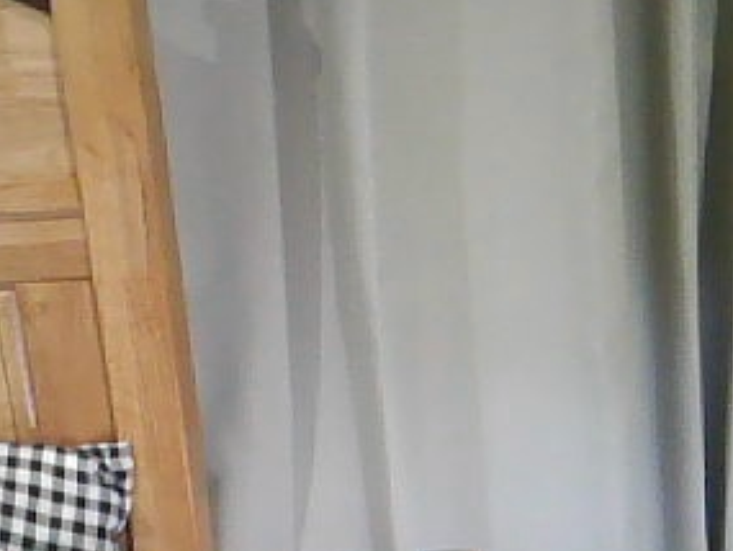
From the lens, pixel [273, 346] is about one hundred nineteen centimetres away.
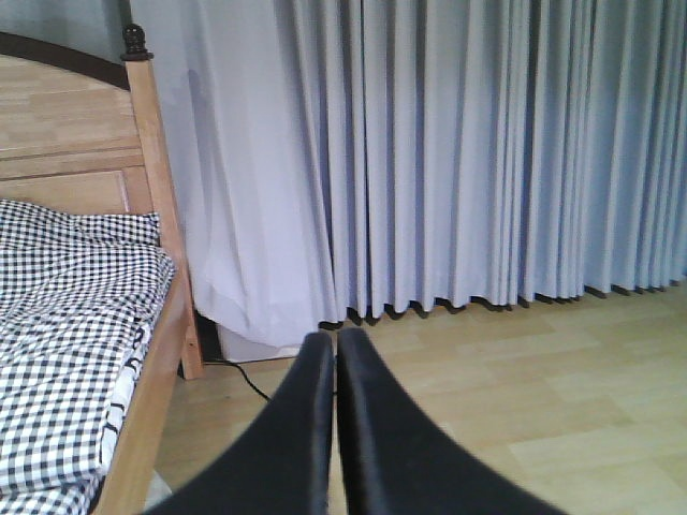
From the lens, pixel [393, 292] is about two hundred seven centimetres away.
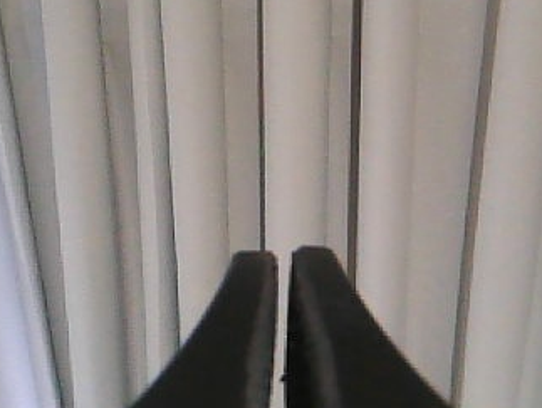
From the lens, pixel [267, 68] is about eighty-nine centimetres away.
